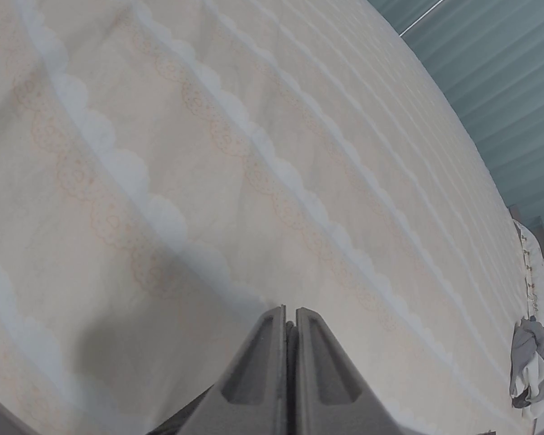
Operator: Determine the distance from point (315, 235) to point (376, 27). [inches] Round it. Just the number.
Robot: 28
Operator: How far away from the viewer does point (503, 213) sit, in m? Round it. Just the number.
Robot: 0.71
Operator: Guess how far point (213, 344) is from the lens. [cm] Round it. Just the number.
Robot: 10
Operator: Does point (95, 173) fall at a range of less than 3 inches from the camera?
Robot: No
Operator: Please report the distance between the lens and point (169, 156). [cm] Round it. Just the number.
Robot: 11
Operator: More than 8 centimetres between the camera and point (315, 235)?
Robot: Yes
